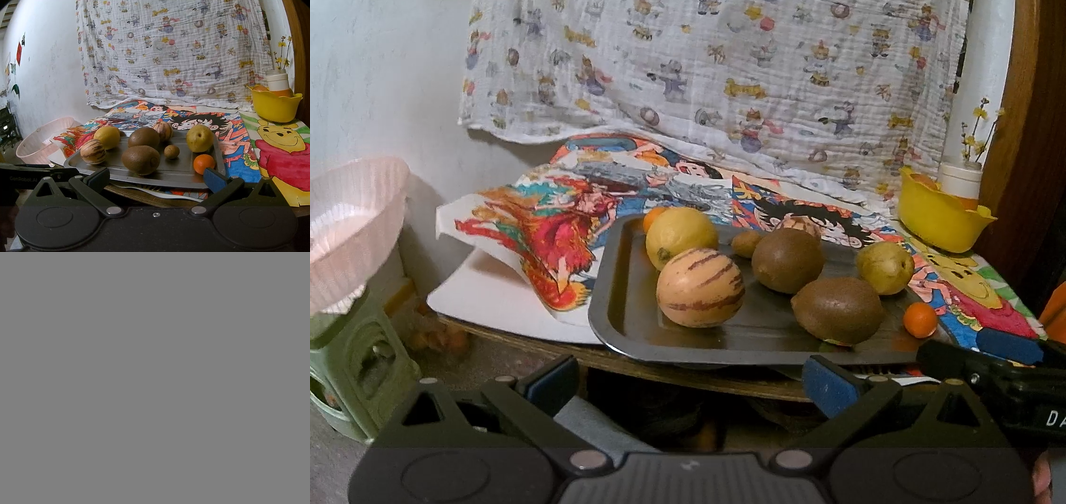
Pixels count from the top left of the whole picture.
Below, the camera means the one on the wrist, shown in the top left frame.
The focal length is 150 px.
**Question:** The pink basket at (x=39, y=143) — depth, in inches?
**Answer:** 37.0 inches

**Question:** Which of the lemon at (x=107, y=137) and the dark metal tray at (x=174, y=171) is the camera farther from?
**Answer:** the lemon

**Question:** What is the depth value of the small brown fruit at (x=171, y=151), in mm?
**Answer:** 264 millimeters

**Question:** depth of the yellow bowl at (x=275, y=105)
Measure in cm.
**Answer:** 31.7 centimeters

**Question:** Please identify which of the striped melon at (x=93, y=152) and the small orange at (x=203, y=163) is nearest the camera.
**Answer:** the small orange

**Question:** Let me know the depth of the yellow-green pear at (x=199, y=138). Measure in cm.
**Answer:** 25.0 centimeters

